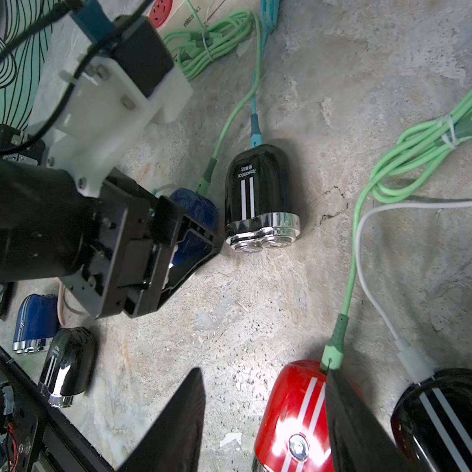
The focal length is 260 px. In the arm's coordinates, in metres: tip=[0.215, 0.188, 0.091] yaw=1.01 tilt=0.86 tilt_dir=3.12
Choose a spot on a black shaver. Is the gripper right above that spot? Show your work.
Black shaver: at (263, 223)
Spot straight below the gripper: (326, 353)
Offset right in the picture ≈ -0.033 m
Offset up in the picture ≈ 0.075 m
Picture right, in the arm's axes = (cos(yaw), sin(yaw)) = (cos(1.01), sin(1.01)) = (0.532, 0.847)
Picture up, in the arm's axes = (-sin(yaw), cos(yaw)) = (-0.847, 0.532)
Move = offset right × picture right + offset up × picture up = -0.033 × (0.532, 0.847) + 0.075 × (-0.847, 0.532) = (-0.081, 0.012) m
New position = tip + move = (0.215, 0.188) + (-0.081, 0.012) = (0.134, 0.200) m
Distance to move = √((-0.081)² + 0.012²) = 0.082 m
Lined up (within 0.02 m)? 0.082 ≥ 0.02, so no
